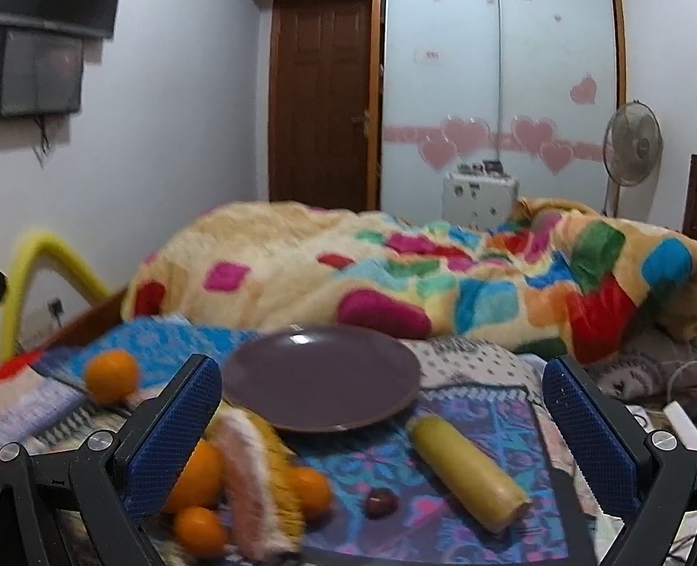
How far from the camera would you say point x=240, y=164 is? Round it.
Roughly 104 in.

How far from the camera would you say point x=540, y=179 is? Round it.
Roughly 77 in.

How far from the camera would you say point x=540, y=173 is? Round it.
Roughly 76 in.

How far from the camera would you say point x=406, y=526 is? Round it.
Roughly 8 in.

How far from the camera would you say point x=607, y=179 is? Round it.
Roughly 72 in.

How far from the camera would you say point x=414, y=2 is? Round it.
Roughly 70 in.

